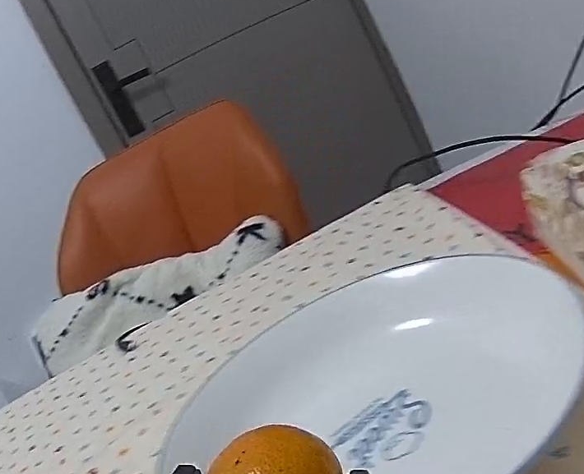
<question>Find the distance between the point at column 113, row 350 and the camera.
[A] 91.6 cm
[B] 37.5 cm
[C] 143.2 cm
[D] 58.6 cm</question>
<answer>D</answer>
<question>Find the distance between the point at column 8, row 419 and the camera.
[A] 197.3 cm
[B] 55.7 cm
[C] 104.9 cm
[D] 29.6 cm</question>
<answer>B</answer>
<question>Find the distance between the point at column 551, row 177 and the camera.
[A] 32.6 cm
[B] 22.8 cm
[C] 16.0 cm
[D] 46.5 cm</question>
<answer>A</answer>
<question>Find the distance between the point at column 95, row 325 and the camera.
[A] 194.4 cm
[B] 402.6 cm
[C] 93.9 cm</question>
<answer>C</answer>
